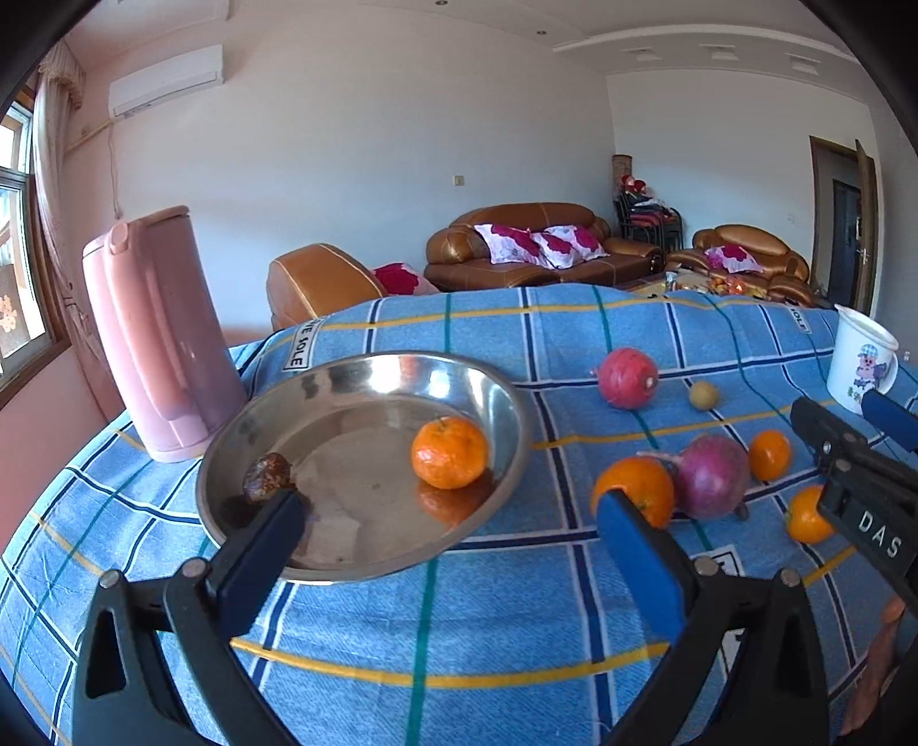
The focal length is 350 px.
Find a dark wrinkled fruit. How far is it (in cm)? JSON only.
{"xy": [269, 475], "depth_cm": 20.1}
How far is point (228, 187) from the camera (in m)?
1.60
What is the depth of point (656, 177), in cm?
304.5
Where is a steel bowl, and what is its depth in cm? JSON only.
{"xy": [345, 423], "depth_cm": 29.1}
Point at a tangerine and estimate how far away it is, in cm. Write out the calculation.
Location: (451, 446)
Opposite edges: (411, 453), (488, 453)
Span in the image = 488 - 411 = 77 px
Actual span ~ 4.7 cm
Distance = focal length * actual span / span in the image = 350 * 4.7 / 77 = 21.4 cm
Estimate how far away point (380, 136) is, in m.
1.99
